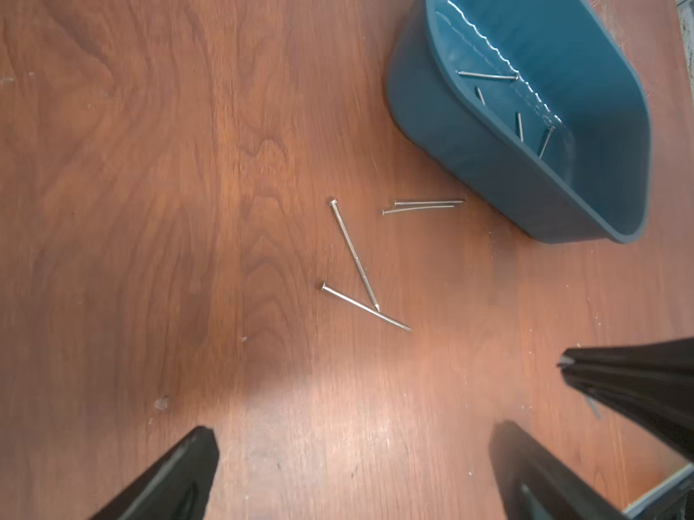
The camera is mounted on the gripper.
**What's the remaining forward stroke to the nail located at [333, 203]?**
12 centimeters

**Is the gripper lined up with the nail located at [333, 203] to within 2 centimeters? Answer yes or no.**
No

